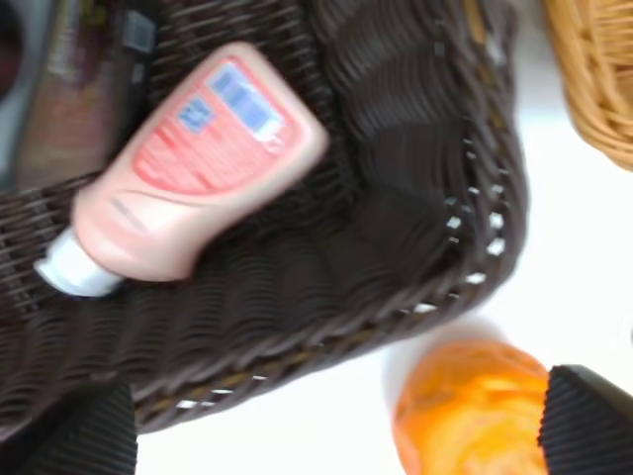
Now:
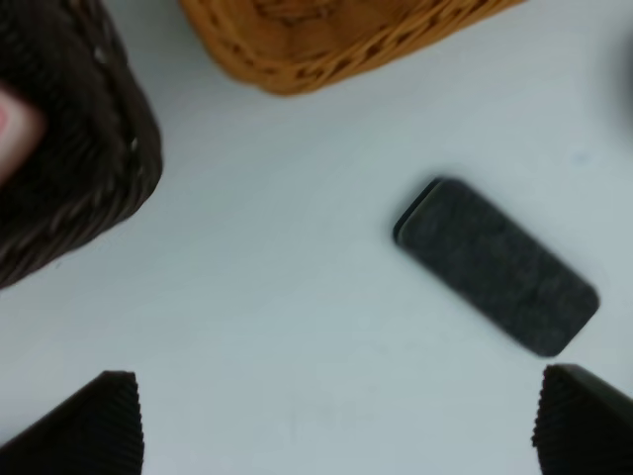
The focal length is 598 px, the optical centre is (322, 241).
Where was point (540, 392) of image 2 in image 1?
on the gripper
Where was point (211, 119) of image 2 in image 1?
hidden
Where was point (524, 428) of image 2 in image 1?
on the gripper
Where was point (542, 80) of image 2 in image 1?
out of view
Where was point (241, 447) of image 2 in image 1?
out of view
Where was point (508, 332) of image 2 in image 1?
out of view
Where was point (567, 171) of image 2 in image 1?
out of view
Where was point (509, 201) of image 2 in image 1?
out of view
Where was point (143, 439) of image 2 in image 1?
on the gripper
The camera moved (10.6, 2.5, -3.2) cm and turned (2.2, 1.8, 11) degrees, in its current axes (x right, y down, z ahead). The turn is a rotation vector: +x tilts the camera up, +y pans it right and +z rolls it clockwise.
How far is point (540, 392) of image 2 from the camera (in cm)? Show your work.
In image 1: it moves with the camera, so can't triangulate
Depth ≈ 10.9 cm
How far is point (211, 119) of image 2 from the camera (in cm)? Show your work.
In image 1: hidden, so can't triangulate
Depth ≈ 30.2 cm
